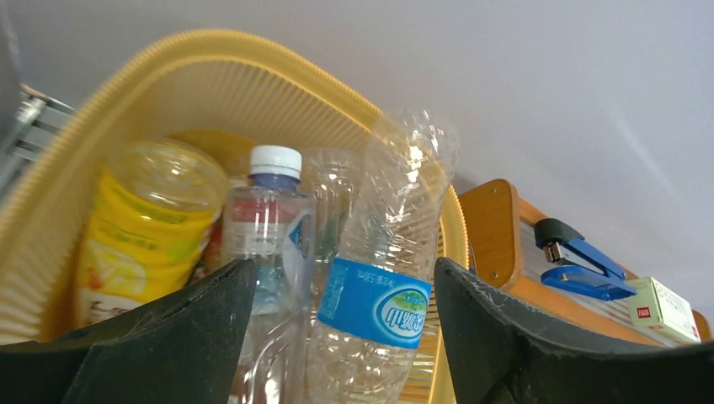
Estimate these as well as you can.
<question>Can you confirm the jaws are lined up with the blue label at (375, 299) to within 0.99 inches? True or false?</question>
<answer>false</answer>
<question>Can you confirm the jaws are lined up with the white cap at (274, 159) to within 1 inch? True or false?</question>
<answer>false</answer>
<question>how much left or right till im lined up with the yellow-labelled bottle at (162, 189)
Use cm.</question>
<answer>left 10.5</answer>
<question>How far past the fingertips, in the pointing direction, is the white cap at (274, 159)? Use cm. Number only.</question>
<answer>8.4</answer>
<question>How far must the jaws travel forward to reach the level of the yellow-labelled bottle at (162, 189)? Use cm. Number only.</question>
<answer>6.1</answer>
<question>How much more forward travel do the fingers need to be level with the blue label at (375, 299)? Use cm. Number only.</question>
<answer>1.4</answer>
